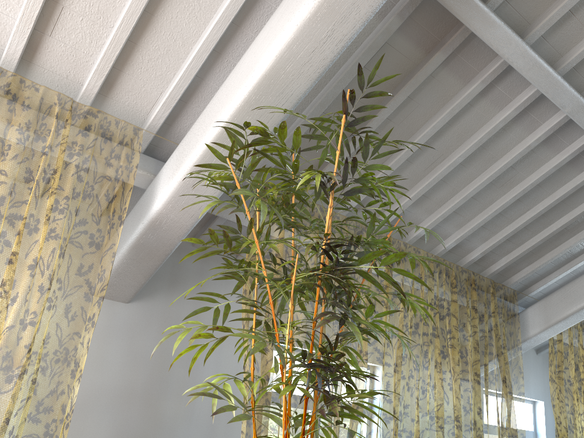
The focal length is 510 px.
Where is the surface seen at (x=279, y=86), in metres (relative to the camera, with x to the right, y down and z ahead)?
(-0.07, -0.67, 2.58)

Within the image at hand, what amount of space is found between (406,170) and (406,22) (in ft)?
4.18

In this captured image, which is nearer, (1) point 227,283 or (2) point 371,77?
(2) point 371,77

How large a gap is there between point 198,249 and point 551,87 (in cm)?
263

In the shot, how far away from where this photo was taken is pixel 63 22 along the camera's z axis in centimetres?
273

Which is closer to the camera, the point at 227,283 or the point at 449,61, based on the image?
the point at 449,61

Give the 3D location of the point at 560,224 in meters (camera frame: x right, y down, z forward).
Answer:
(2.59, 0.06, 4.89)

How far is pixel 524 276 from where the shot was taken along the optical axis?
5.49 meters

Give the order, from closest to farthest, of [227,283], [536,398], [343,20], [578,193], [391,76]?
[391,76], [343,20], [227,283], [578,193], [536,398]

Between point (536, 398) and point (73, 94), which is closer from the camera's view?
point (73, 94)

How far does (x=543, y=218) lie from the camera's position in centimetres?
485

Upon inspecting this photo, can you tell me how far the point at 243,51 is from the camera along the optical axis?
303cm

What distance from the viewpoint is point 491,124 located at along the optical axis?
3.76 metres

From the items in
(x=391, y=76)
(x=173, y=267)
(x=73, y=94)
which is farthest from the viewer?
(x=173, y=267)

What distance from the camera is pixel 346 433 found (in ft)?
26.1

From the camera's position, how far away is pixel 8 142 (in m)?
9.15

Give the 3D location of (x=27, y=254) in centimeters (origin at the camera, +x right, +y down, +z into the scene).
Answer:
(-470, 63, 897)

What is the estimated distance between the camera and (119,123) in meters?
9.66

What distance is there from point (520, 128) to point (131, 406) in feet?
11.7

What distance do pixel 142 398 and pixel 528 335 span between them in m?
4.07

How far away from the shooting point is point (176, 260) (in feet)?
13.3

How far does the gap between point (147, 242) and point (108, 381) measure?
109cm

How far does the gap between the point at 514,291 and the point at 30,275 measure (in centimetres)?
872
